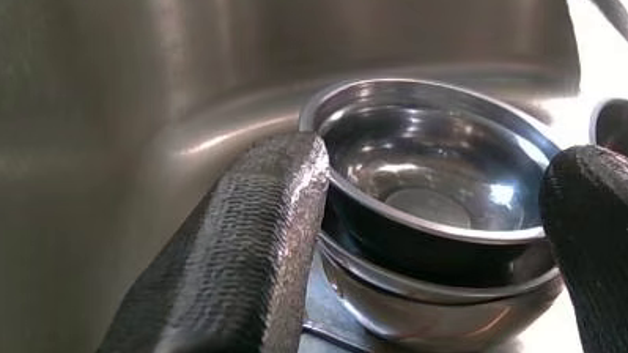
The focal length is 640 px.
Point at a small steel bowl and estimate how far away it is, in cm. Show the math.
Pixel: (438, 328)
Edges: (342, 300), (535, 318)
Apparent size = √((535 − 342)² + (318 − 300)²) = 194 px
Physical size ≈ 9.9 cm
Depth = focal length × physical size ÷ apparent size = 640 × 9.9 ÷ 194 = 32.7 cm
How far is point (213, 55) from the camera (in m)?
0.464
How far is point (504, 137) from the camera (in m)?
0.411
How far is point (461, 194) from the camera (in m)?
0.392
